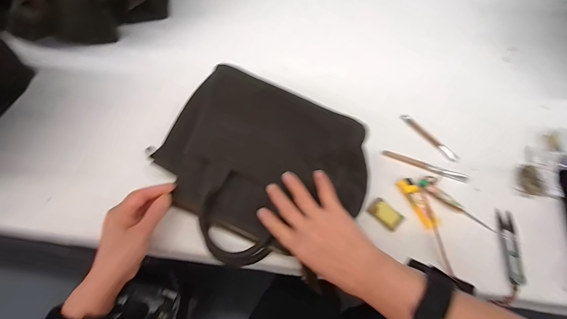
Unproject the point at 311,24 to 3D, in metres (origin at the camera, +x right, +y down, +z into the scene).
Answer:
(0.078, -0.379, 0.791)

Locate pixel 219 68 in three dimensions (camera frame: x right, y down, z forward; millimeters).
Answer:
(-92, -132, 407)

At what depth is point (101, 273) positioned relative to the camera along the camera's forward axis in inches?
12.93

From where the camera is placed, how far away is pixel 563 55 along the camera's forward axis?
1.856ft

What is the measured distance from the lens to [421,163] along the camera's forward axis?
45.5 cm

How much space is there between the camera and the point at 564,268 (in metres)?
0.384

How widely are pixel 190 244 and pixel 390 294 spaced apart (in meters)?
0.264

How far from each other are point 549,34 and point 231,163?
71.5 centimetres

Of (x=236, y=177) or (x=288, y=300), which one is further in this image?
(x=288, y=300)

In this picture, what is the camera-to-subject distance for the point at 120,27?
58.4cm

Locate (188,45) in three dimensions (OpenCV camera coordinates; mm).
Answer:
(-226, -271, 666)

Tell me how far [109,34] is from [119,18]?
44mm

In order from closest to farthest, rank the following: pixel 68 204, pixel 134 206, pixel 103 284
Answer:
pixel 103 284 → pixel 134 206 → pixel 68 204

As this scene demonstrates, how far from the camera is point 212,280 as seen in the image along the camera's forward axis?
3.766 feet

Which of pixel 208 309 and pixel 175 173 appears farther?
pixel 208 309

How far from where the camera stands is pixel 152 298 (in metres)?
0.981

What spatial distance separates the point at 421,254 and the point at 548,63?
51.2 cm

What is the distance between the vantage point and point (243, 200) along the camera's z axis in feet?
1.331

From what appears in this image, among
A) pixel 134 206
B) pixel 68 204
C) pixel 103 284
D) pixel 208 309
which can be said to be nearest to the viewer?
pixel 103 284

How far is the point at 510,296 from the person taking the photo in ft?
1.202

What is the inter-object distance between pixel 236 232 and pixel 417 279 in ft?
0.788

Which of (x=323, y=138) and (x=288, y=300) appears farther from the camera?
(x=288, y=300)

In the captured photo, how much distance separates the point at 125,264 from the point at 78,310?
0.209 feet
